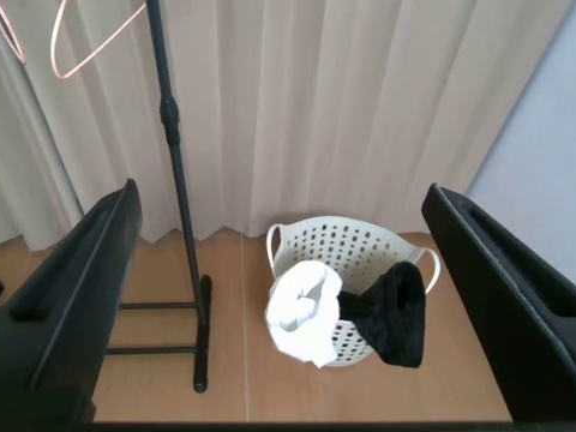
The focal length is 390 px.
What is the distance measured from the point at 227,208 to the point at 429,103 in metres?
0.775

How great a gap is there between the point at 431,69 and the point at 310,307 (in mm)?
739

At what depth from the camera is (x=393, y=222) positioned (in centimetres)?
159.2

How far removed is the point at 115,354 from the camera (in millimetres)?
1174

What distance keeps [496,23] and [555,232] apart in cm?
58.2

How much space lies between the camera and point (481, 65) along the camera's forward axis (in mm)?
1134

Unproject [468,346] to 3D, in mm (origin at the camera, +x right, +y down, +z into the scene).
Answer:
(591, 429, 1332)

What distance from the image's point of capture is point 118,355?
1.176 meters

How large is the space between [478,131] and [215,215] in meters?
0.943

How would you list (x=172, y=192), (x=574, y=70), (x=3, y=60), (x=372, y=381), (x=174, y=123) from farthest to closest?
(x=172, y=192) > (x=372, y=381) > (x=574, y=70) > (x=3, y=60) > (x=174, y=123)

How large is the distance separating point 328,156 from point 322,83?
27.4 cm

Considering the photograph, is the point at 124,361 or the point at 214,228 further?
the point at 214,228

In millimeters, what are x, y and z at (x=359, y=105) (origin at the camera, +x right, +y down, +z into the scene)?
(211, -332, 1184)

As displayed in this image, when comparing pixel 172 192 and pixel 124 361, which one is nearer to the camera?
pixel 124 361

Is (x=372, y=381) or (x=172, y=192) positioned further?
(x=172, y=192)

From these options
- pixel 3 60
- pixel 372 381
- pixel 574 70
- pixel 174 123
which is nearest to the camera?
pixel 174 123

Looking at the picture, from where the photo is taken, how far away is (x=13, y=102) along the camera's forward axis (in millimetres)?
1037

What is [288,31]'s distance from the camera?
101.5 cm

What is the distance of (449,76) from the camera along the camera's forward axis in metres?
1.140

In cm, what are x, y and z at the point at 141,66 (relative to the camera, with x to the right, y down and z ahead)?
(-41.3, -42.0, 105.6)

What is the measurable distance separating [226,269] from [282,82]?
2.327ft

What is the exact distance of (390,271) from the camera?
40.33 inches

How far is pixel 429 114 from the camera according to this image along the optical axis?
1.234 m
